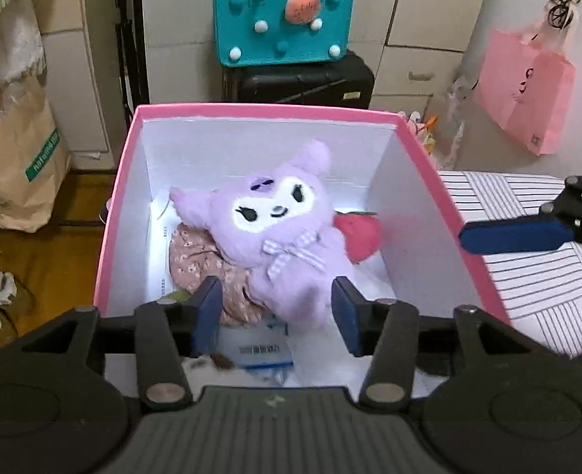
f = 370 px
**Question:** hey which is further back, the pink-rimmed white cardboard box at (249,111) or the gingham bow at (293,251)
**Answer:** The pink-rimmed white cardboard box.

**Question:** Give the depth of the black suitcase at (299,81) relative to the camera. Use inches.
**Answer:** ~30.3 in.

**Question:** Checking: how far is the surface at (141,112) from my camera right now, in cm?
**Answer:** ~23.5 cm.

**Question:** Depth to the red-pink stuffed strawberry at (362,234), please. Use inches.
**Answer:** ~11.5 in.

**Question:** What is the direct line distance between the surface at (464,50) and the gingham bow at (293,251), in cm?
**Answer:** ~123.3 cm.

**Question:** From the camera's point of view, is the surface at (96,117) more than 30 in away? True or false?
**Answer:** True.

